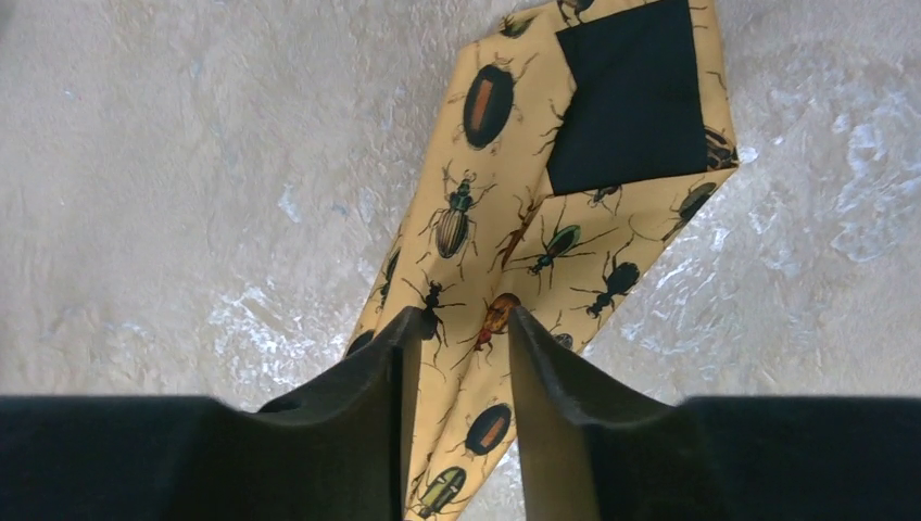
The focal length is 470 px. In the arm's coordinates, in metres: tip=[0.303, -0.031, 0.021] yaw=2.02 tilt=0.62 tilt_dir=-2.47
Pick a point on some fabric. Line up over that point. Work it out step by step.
Fabric: pixel (580, 157)
Going straight down, the gripper lands at: (465, 314)
Gap right in the picture: about 0.034 m
Gap up in the picture: about 0.049 m
Picture right, in the arm's axes = (cos(yaw), sin(yaw)) = (cos(2.02), sin(2.02)) = (-0.434, 0.901)
Picture up, in the arm's axes = (-sin(yaw), cos(yaw)) = (-0.901, -0.434)
Move = gap right * picture right + gap up * picture up = 0.034 * (-0.434, 0.901) + 0.049 * (-0.901, -0.434) = (-0.059, 0.009) m
Target = tip + move = (0.303, -0.031) + (-0.059, 0.009) = (0.244, -0.022) m
Length of the move = sqrt((-0.059)^2 + 0.009^2) = 0.060 m
Lined up before moving (within 0.02 m)? 0.060 >= 0.02, so no
